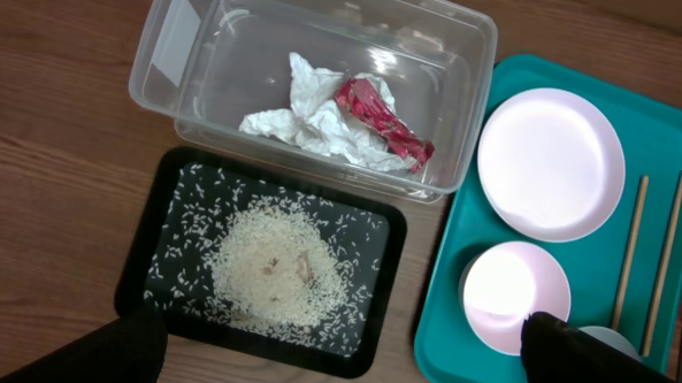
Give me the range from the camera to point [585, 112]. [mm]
455 mm
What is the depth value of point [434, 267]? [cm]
44 cm
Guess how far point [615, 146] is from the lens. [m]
0.45 m
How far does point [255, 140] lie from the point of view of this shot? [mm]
348 mm
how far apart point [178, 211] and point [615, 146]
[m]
0.53 m
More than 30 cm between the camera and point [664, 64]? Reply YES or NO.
YES
